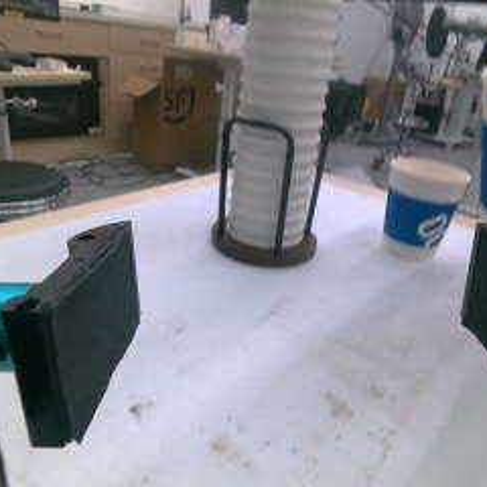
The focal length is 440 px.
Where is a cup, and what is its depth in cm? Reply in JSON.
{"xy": [427, 181], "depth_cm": 42.0}
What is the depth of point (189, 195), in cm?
56.0
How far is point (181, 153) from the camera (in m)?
2.794
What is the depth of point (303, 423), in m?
0.245
